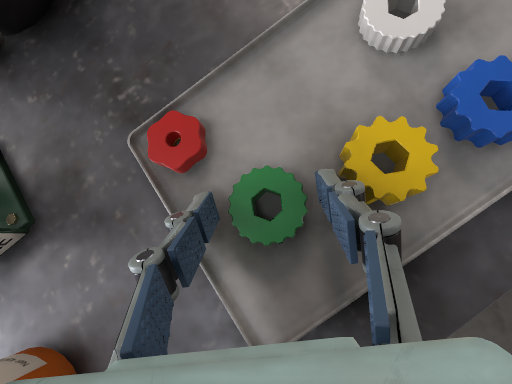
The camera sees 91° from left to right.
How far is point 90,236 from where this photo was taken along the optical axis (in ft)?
0.730

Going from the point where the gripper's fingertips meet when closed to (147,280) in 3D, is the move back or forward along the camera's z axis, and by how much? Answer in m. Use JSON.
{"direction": "back", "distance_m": 0.068}

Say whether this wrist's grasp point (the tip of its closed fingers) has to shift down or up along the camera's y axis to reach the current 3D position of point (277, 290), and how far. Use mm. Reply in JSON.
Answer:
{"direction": "down", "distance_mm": 62}

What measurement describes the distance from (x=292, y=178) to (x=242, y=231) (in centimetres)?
5.2

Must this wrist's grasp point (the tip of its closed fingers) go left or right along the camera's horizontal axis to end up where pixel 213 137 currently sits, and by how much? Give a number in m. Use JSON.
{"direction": "left", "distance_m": 0.042}

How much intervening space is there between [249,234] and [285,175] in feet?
0.162

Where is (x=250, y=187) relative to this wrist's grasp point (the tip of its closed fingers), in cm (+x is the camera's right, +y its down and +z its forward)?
(-1.0, -1.4, 1.5)

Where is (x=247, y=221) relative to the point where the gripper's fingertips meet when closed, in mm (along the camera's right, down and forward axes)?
(-12, 11, 11)

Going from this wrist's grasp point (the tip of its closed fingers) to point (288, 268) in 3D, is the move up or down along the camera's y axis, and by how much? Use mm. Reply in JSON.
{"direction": "down", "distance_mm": 46}

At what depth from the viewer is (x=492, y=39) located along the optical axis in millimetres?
190

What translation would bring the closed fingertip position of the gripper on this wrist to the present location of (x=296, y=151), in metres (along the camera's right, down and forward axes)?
(0.026, -0.042, 0.030)

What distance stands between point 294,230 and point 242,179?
0.053 m

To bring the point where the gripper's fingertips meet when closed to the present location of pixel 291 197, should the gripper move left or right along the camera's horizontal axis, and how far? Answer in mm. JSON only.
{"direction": "right", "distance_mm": 19}

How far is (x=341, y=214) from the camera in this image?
117 mm

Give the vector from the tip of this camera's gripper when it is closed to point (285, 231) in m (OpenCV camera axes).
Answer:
(0.015, 0.017, 0.005)

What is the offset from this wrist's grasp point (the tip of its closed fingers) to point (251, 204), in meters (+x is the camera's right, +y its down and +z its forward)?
(-0.009, -0.001, 0.013)

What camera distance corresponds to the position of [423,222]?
17.6cm

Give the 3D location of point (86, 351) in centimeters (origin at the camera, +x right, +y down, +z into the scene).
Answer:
(-13.8, 13.0, 20.5)

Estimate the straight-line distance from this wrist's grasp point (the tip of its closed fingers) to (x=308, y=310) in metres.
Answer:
0.081

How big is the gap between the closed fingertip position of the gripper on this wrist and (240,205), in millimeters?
22
